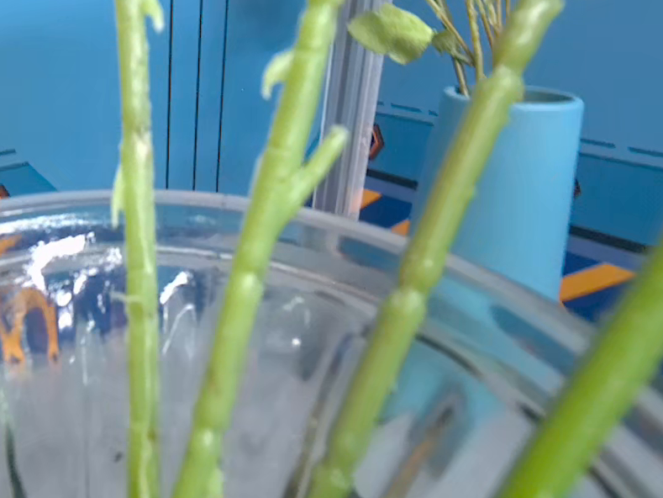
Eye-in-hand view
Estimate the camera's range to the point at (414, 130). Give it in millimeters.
It's 712 millimeters away.
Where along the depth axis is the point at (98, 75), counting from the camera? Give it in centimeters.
Depth: 43.3 centimeters.
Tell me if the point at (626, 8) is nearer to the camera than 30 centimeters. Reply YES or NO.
NO
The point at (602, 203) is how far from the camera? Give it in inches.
Close to 25.1 inches.
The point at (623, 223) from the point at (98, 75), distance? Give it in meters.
It comes to 0.493 meters.
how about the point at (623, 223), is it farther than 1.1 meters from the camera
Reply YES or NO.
NO
